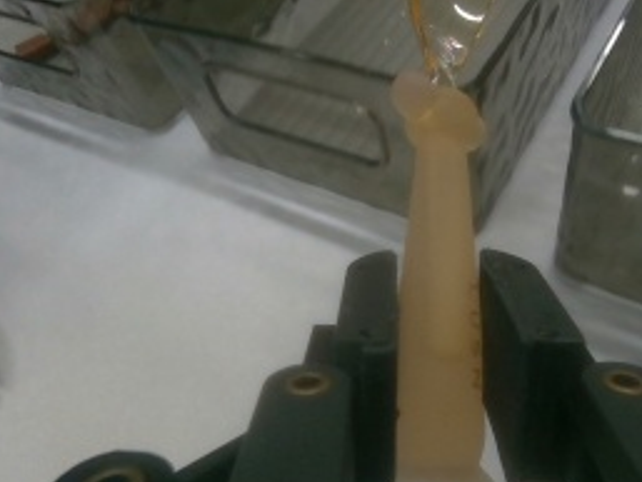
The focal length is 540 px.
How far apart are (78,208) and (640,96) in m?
0.276

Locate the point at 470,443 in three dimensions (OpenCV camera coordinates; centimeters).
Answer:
(2.3, 3.1, 8.0)

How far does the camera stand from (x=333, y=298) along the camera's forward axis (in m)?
0.219

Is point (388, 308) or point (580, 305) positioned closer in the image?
point (388, 308)

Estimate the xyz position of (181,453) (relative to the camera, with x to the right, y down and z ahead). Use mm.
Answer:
(-49, 76, 198)

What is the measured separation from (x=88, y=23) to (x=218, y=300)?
0.447ft

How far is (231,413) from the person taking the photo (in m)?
0.202

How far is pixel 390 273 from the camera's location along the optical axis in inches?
3.50

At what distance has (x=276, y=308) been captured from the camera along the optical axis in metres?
0.224

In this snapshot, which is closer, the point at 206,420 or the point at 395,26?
the point at 206,420

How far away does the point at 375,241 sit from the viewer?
0.754 feet

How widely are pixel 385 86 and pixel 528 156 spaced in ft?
0.319

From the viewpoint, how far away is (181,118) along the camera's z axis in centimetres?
31.0

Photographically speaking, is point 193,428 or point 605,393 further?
point 193,428

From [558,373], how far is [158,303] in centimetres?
20.0

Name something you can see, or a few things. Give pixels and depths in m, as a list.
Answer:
- pale spoon handle (438,320): 0.082 m

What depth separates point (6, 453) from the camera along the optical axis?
0.216 metres

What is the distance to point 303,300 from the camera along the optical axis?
22.2 centimetres
